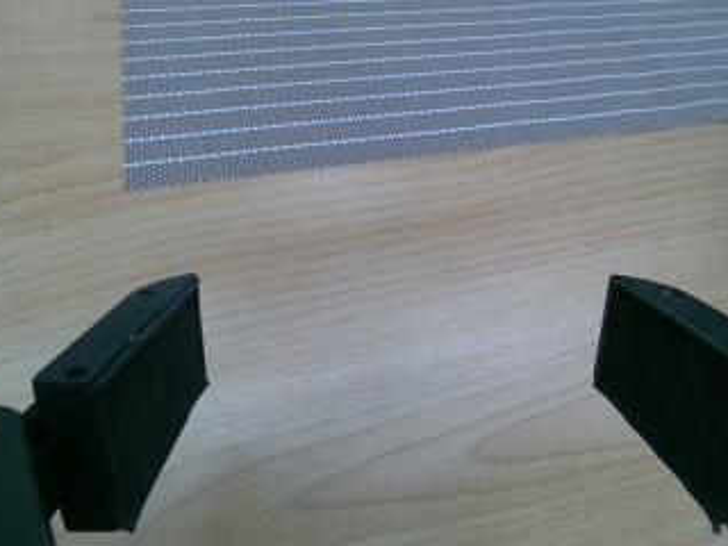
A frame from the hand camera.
how far is pixel <317, 305> from pixel <717, 194> in real life
Tell me briefly. The actual distance between pixel <717, 194> and pixel <317, 305> is close to 0.176 m.
Which one is closer to the lens, pixel <324, 42> or pixel <32, 180>, in this image? Tell me briefly. The nearer to the camera, of pixel <324, 42> and pixel <32, 180>, is pixel <32, 180>.
Not the pixel distance, the real one: how far is pixel <629, 44> from pixel <324, 42>? Tell me briefly. A straight line from pixel <629, 44> to pixel <324, 42> would be 0.163 m long.
